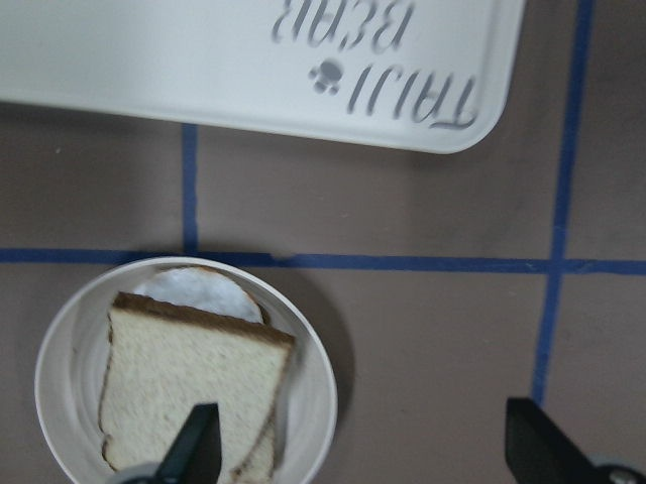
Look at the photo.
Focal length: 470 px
Check whether the distance from the camera to pixel x=625, y=115 exceeds 22 in. Answer yes or no.
=> no
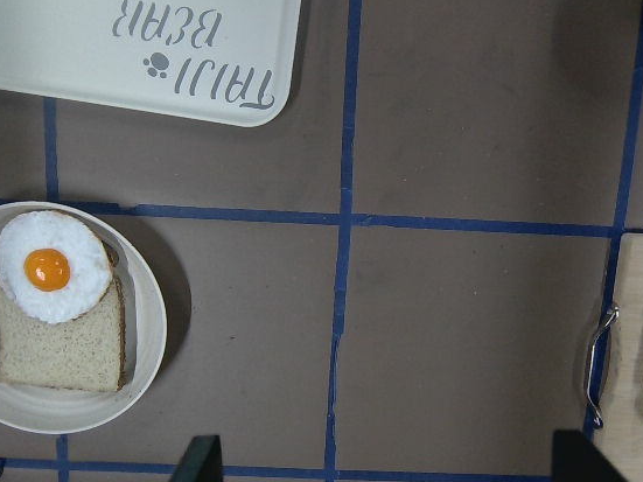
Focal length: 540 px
Check whether the distance from the camera to pixel x=428, y=299 exceeds 30 in. Answer yes or no.
=> no
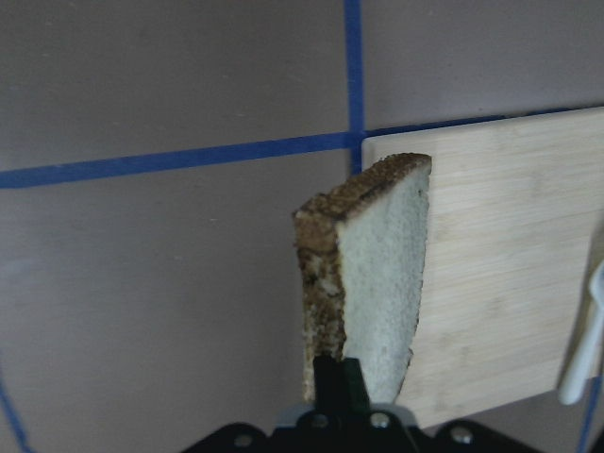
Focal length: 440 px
Check whether the distance from the camera to pixel x=56, y=21 exceeds 16 in. Answer yes or no.
=> no
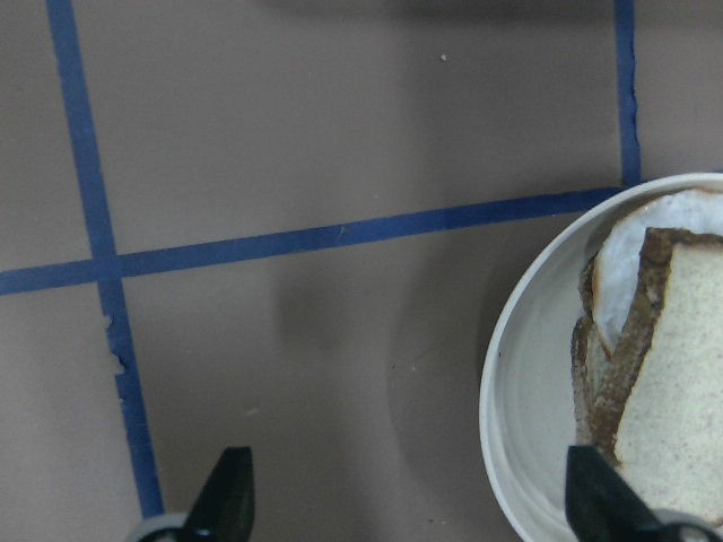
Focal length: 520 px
Check whether the distance from the camera to pixel x=506, y=444 exceeds 21 in. Answer yes or no.
=> no
